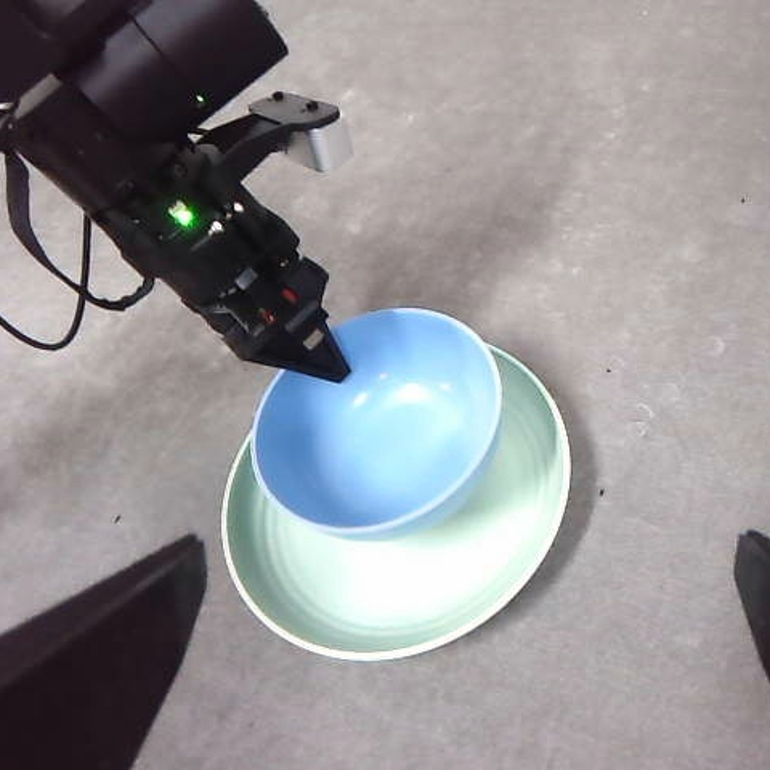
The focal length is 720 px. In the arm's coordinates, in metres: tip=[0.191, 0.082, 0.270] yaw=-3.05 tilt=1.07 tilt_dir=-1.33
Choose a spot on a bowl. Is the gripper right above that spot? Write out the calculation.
Bowl: at (385, 424)
Going straight down, the gripper lands: below the picture
Gap right in the picture ≈ -0.106 m
Gap up in the picture ≈ 0.192 m
Picture right, in the arm's axes = (cos(yaw), sin(yaw)) = (cos(-3.05), sin(-3.05)) = (-0.996, -0.091)
Picture up, in the arm's axes = (-sin(yaw), cos(yaw)) = (0.091, -0.996)
Move = gap right × picture right + gap up × picture up = -0.106 × (-0.996, -0.091) + 0.192 × (0.091, -0.996) = (0.123, -0.182) m
Goal = tip + move = (0.191, 0.082) + (0.123, -0.182) = (0.314, -0.100) m
Length of the move = √(0.123² + (-0.182)²) = 0.220 m
Lined up (within 0.02 m)? 0.220 ≥ 0.02, so no
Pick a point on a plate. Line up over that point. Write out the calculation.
Plate: at (506, 547)
Going straight down, the gripper lands: below the picture
Gap right in the picture ≈ -0.043 m
Gap up in the picture ≈ 0.122 m
Picture right, in the arm's axes = (cos(yaw), sin(yaw)) = (cos(-3.05), sin(-3.05)) = (-0.996, -0.091)
Picture up, in the arm's axes = (-sin(yaw), cos(yaw)) = (0.091, -0.996)
Move = gap right × picture right + gap up × picture up = -0.043 × (-0.996, -0.091) + 0.122 × (0.091, -0.996) = (0.054, -0.118) m
Goal = tip + move = (0.191, 0.082) + (0.054, -0.118) = (0.245, -0.036) m
Length of the move = √(0.054² + (-0.118)²) = 0.130 m
Already lined up (within 0.02 m)? 0.130 ≥ 0.02, so no
